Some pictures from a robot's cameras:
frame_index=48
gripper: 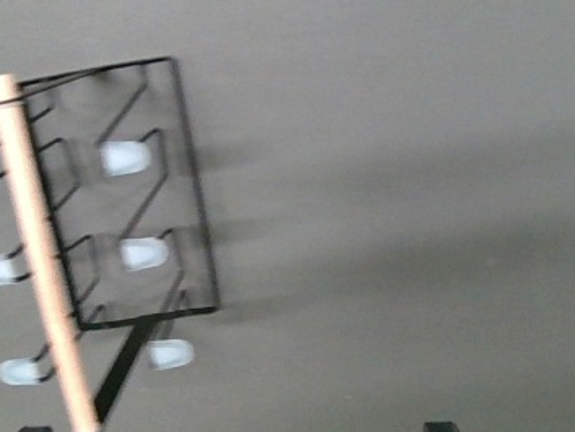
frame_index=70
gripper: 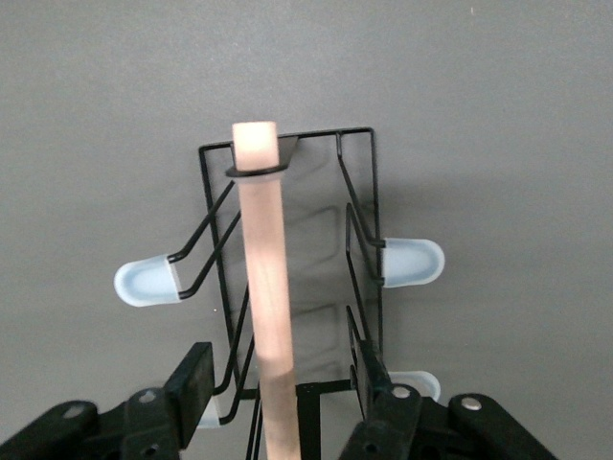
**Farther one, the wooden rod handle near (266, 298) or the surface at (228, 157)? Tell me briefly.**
The surface at (228, 157), by depth.

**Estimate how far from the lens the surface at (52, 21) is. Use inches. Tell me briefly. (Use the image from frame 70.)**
Maybe 10.1 in.

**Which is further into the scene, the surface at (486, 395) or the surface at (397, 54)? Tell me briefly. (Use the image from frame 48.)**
Probably the surface at (486, 395).

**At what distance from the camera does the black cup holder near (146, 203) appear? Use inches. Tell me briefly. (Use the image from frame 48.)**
Maybe 21.2 in.

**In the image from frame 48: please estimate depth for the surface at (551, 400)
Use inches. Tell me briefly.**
I'd say 23.3 in.

